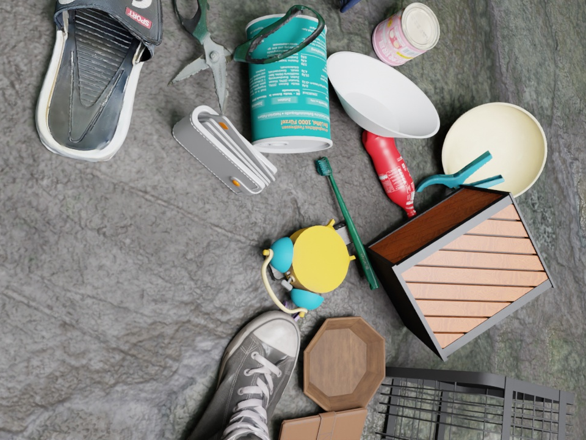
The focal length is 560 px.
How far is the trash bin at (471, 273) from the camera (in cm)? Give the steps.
Edges: (395, 309), (526, 226)
Real size ≈ 20.7 cm
Size in the image = √((526 − 395)² + (309 − 226)²) = 155 px
Depth = focal length × real size ÷ size in the image = 560 × 20.7 ÷ 155 = 74.8 cm
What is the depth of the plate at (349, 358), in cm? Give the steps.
Edges: (344, 317), (344, 410)
Real size ≈ 12.4 cm
Size in the image = 410 − 317 = 93 px
Depth = focal length × real size ÷ size in the image = 560 × 12.4 ÷ 93 = 74.7 cm
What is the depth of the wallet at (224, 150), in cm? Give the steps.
Edges: (187, 115), (261, 191)
Real size ≈ 12.0 cm
Size in the image = √((261 − 187)² + (191 − 115)²) = 106 px
Depth = focal length × real size ÷ size in the image = 560 × 12.0 ÷ 106 = 63.4 cm
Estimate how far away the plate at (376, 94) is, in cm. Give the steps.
Edges: (327, 59), (437, 132)
Real size ≈ 17.9 cm
Size in the image = √((437 − 327)² + (132 − 59)²) = 132 px
Depth = focal length × real size ÷ size in the image = 560 × 17.9 ÷ 132 = 75.9 cm
